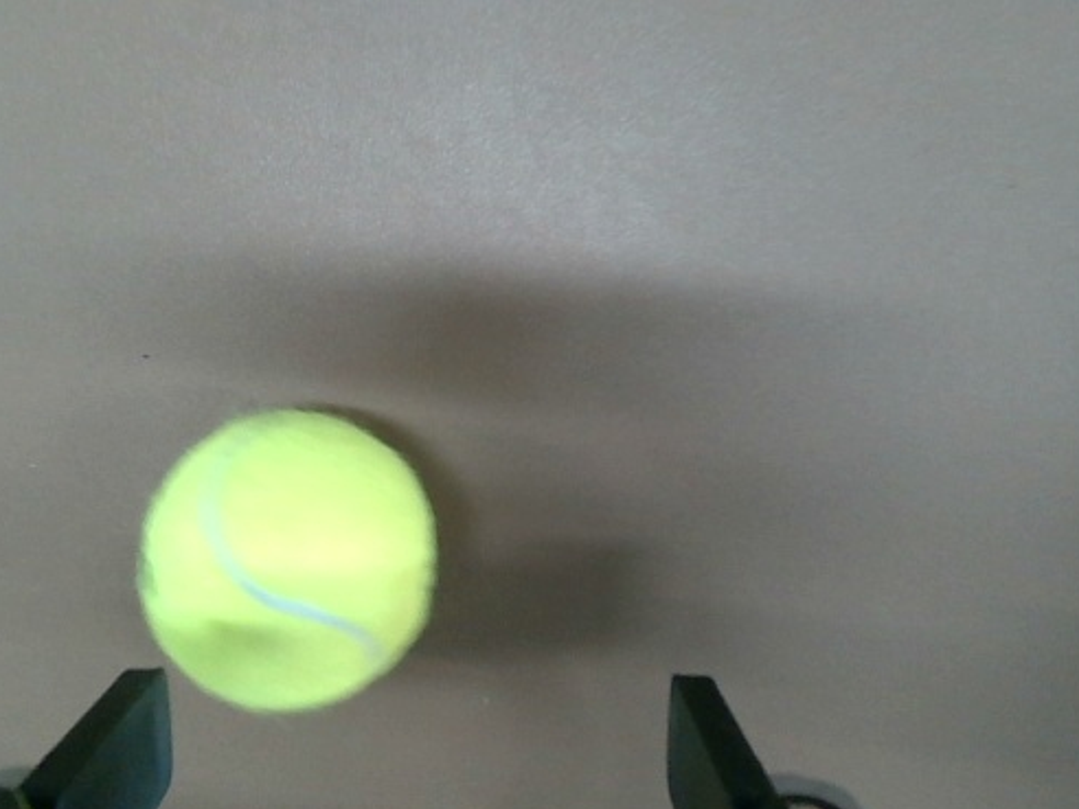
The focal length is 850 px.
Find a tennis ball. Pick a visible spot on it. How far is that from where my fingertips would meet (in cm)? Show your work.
Where the fingertips would meet: pixel (427, 695), depth ≈ 16.4 cm
Tennis ball: pixel (286, 575), depth ≈ 18.1 cm
Ahead = object depth - fingertip depth = 18.1 - 16.4 = 1.7 cm
Right of the fingertips ≈ -3.1 cm
Down from the fingertips ≈ -2.0 cm
Straight-line distance = √(ahead² + right² + down²) = √(1.7² + (-3.1)² + (-2.0)²) = 4.1 cm
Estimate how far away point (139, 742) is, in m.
0.136
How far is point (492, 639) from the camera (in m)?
0.237
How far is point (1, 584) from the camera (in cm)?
23.9
